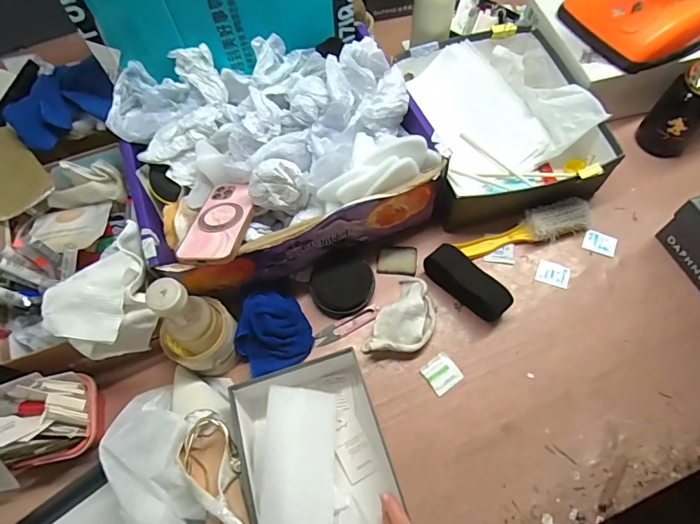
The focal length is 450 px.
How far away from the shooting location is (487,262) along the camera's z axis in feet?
2.206

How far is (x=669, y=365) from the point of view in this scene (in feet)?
1.944

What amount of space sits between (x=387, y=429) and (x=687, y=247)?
0.496 meters

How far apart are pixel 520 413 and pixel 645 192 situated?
413 millimetres

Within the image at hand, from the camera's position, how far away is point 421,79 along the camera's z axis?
78.8 centimetres

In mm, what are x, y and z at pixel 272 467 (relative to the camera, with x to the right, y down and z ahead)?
(-82, 218, 472)

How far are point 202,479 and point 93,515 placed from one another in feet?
0.498

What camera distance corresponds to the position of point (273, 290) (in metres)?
0.668

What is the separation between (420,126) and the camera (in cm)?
60.7

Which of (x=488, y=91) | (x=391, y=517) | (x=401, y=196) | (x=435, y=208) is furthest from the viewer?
(x=488, y=91)

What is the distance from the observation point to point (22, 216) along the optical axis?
0.672 meters

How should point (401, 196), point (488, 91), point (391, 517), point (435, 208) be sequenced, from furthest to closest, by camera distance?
point (488, 91) → point (435, 208) → point (401, 196) → point (391, 517)

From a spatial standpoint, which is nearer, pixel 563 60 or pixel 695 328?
pixel 695 328

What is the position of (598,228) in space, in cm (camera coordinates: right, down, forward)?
(38.5, -5.1, 69.1)

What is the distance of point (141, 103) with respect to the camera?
2.101 ft

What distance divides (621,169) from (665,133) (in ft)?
0.267

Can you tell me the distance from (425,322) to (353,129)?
279mm

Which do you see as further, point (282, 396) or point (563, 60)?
point (563, 60)

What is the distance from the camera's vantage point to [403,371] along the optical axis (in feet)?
2.000

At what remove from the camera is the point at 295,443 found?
1.622 feet

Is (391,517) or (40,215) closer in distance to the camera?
(391,517)

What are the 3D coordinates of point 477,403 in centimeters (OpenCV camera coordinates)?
(16.8, 18.6, 58.7)

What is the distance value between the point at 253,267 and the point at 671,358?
576mm
